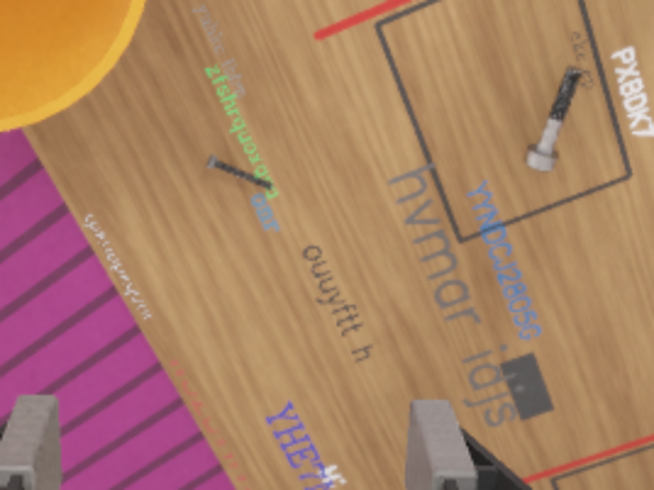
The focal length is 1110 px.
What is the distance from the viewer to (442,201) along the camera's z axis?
1.372 ft

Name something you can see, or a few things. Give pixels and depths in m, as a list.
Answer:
- bolt (237, 171): 0.398 m

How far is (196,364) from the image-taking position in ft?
1.46

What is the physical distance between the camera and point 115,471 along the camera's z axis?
1.545 ft

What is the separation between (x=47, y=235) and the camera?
0.41 m

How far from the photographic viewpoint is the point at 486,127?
0.41m

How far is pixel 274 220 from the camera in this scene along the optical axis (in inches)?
16.31

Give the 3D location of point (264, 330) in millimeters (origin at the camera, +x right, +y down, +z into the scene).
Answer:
(-25, 34, 439)

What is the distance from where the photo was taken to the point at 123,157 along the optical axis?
15.52 inches

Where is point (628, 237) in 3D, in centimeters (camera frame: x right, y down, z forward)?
(11.4, -0.3, 43.6)

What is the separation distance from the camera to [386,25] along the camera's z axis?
1.250ft
